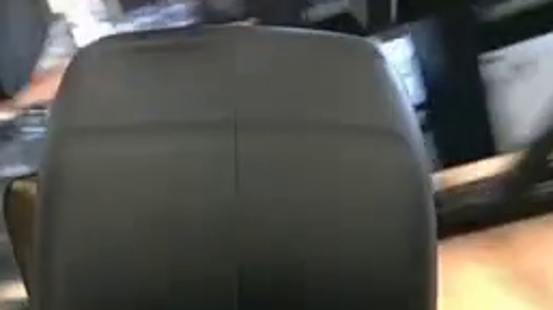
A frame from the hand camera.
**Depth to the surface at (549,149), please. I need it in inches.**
24.3 inches

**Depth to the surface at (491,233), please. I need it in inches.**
24.5 inches

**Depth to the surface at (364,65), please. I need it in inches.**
3.7 inches

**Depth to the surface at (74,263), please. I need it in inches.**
3.0 inches

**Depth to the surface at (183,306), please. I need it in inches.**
3.1 inches

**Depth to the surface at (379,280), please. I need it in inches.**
3.2 inches

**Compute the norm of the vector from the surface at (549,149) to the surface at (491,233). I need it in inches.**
3.2 inches

